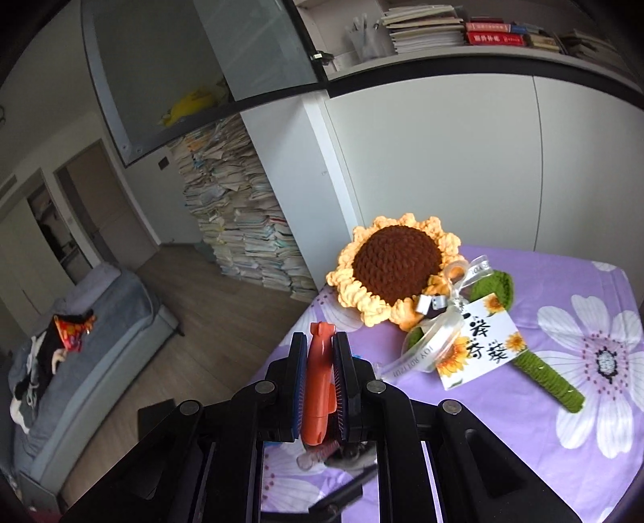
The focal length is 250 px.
Range to point [164, 327]? A rough figure will do.
approx. 1.19 meters
Estimate the camera's range to point [131, 235]. A rough figure will do.
approx. 2.84 meters
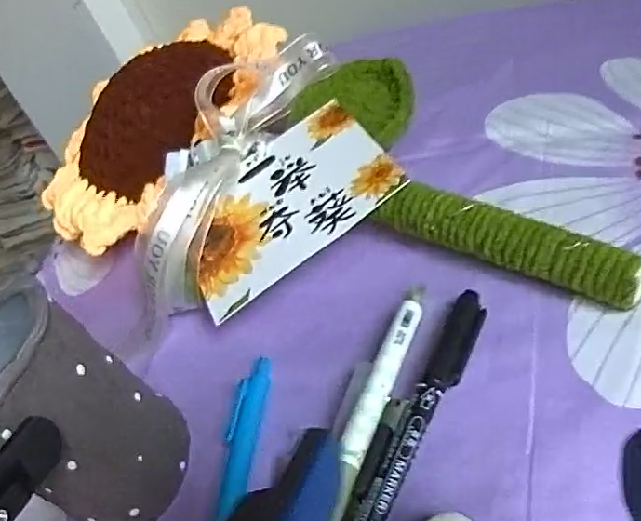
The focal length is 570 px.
Range to point [10, 233]? A rough figure will do.
approx. 1.23 meters
Estimate the camera's range to point [233, 259]. A rough figure will do.
approx. 0.27 meters
